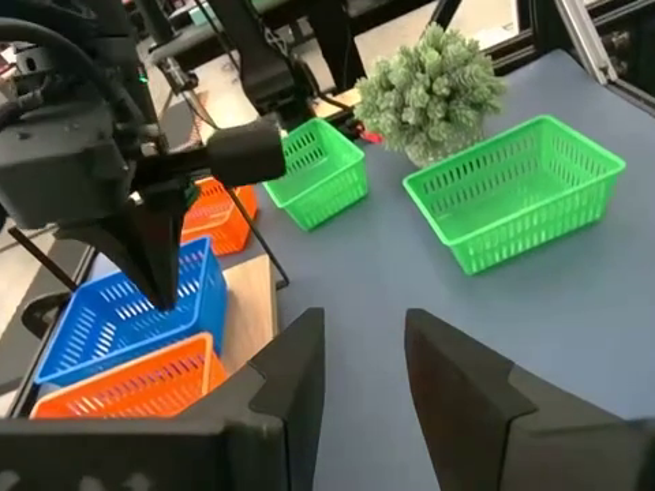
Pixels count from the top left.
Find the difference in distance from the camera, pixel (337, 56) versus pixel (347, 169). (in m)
~0.495 meters
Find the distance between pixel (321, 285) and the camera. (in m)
~0.450 meters
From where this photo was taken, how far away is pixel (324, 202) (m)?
~0.505 meters
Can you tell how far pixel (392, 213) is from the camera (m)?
~0.487 meters
